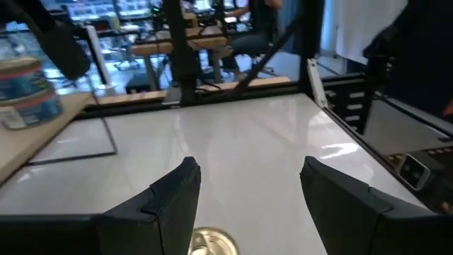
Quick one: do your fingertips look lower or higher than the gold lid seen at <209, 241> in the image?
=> Higher.
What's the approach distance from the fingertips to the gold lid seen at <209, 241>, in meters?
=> 0.106 m.
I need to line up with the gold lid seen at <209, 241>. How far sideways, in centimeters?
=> 3.3 cm left.
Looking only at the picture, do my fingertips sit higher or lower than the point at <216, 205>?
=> Higher.
